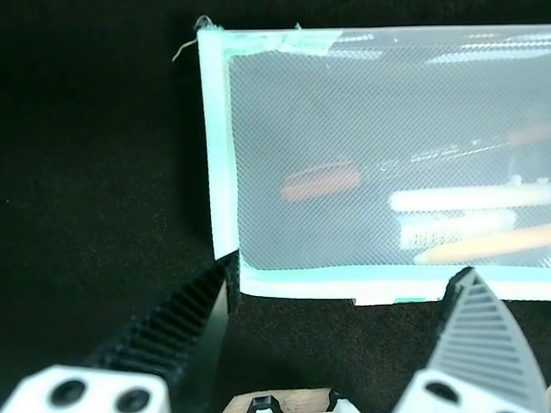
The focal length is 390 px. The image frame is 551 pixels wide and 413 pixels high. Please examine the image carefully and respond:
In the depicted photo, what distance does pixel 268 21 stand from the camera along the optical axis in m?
0.171

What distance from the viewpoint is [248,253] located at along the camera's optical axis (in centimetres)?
21.3

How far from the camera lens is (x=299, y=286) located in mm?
212

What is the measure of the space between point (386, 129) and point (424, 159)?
0.081 ft

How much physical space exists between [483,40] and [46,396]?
0.656ft

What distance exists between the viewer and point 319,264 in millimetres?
216

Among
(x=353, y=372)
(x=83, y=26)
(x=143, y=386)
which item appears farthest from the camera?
(x=353, y=372)

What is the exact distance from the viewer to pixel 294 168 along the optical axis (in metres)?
0.195

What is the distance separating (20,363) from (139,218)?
0.135m

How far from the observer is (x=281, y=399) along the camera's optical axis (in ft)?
0.839

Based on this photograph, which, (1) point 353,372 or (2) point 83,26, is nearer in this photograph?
(2) point 83,26

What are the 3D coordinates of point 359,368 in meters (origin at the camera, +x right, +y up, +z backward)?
(0.059, -0.106, -0.251)

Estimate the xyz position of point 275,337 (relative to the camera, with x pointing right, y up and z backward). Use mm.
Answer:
(5, -83, -240)

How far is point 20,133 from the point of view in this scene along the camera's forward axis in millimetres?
192

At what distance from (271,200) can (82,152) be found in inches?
3.81

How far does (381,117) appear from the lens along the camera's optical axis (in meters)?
0.187

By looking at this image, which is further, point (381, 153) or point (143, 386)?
point (381, 153)

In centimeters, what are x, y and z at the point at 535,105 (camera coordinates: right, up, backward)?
(12.6, 4.5, -18.3)

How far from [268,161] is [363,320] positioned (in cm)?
11.5

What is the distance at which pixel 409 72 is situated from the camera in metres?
0.179

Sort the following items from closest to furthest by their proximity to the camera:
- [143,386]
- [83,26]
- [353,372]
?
[143,386] < [83,26] < [353,372]

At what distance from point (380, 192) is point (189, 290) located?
0.125 metres

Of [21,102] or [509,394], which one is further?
[21,102]
